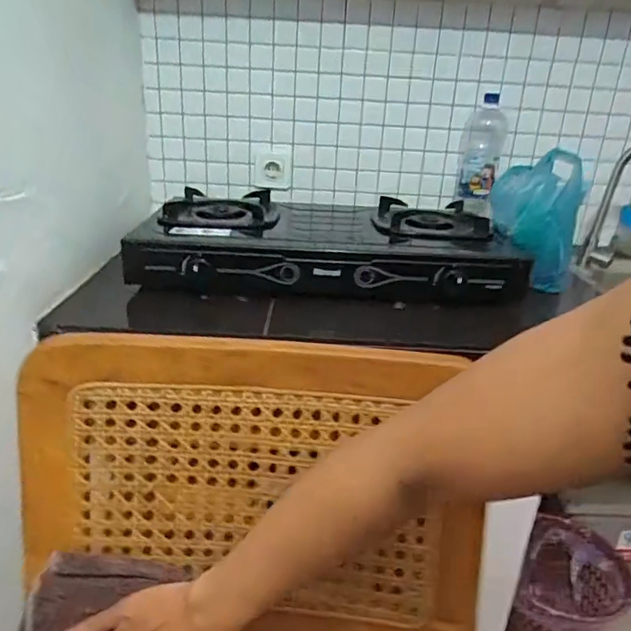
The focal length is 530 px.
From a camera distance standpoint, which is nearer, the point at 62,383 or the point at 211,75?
the point at 62,383

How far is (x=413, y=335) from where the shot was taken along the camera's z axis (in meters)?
0.931

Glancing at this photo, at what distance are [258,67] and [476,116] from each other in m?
0.488

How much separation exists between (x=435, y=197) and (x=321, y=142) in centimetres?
29.7

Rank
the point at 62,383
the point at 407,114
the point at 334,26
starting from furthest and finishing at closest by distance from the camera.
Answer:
the point at 407,114
the point at 334,26
the point at 62,383

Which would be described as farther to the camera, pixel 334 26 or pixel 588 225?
pixel 588 225

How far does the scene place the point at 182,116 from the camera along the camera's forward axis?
1243 mm

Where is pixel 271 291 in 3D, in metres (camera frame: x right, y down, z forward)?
(-0.071, -0.040, 0.858)

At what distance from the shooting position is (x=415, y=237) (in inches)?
36.40

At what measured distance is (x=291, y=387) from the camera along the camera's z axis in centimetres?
42.6

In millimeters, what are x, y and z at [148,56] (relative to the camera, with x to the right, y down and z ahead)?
(-370, -574, 1174)

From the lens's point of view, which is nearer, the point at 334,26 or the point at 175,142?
the point at 334,26

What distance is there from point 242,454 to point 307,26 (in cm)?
97.5

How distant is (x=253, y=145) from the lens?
4.116 feet

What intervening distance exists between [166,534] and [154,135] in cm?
106.7

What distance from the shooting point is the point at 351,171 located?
1.253m

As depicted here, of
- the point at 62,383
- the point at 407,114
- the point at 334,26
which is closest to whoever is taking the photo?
the point at 62,383

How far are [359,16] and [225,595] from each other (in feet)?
4.106

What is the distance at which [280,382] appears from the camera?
1.394ft

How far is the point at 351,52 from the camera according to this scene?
110.1 cm

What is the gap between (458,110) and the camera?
1164mm

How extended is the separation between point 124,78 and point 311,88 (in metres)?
0.432

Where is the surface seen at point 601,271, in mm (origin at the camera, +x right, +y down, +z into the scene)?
(606, -94, 1121)
